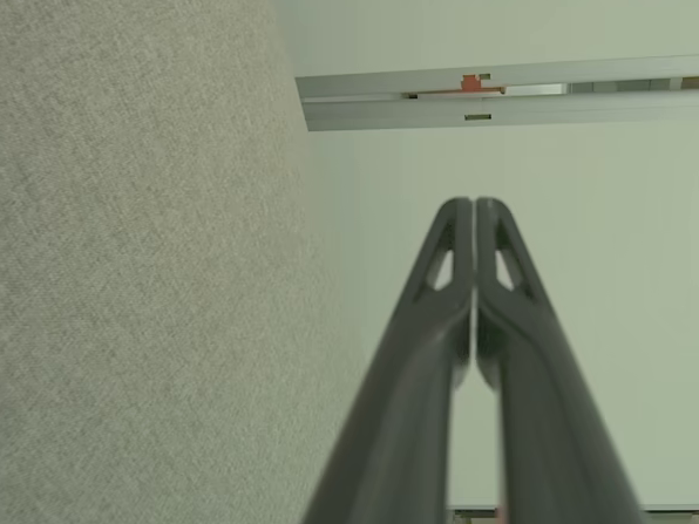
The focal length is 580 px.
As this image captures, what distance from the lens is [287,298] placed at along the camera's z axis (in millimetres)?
387

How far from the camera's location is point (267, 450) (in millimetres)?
361

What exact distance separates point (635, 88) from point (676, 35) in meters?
0.081

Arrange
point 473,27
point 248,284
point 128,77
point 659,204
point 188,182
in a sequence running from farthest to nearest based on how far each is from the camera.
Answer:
point 659,204, point 473,27, point 248,284, point 188,182, point 128,77

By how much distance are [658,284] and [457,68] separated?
47.2 cm

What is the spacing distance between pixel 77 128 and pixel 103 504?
0.136 m

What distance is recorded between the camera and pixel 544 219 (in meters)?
0.806

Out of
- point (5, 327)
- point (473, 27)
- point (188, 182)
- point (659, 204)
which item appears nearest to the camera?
point (5, 327)

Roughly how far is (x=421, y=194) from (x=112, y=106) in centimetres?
62.6

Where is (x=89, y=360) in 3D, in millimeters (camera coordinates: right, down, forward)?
(-90, 34, 225)

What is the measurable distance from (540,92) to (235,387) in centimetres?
55.5

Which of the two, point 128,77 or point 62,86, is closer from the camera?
point 62,86

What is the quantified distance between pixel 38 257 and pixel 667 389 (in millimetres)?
1059

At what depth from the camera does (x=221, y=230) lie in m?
0.305

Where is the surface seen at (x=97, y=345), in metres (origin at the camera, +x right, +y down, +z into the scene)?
(-0.088, 0.029, 0.227)

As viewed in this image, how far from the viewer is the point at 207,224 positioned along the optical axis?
0.959 feet

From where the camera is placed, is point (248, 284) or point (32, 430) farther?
point (248, 284)

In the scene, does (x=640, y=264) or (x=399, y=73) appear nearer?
(x=399, y=73)

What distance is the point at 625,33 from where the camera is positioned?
620mm

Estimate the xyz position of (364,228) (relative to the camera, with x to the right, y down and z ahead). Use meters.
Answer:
(0.023, -0.053, 0.882)

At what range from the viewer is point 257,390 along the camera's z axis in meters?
0.344

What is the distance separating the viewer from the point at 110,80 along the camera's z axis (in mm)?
226

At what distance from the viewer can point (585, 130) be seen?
70.6 cm
